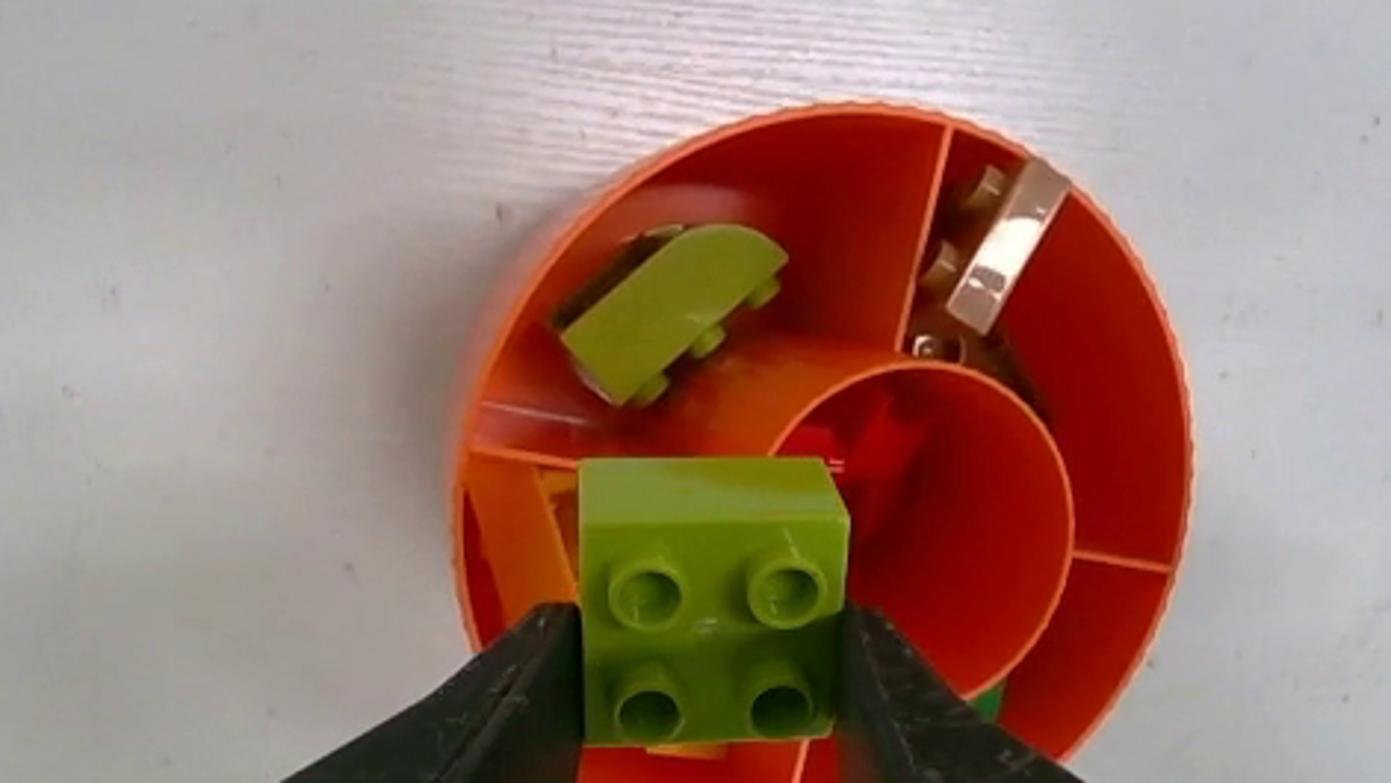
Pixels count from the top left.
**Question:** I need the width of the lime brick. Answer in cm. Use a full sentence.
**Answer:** Width-wise, the lime brick comes in at 3.1 centimetres.

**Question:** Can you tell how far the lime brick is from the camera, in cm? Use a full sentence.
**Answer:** The lime brick is at a depth of 13.6 centimetres.

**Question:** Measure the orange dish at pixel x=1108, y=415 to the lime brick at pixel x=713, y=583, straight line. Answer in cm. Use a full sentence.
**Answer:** A straight line from the orange dish to the lime brick would be 14.5 centimetres long.

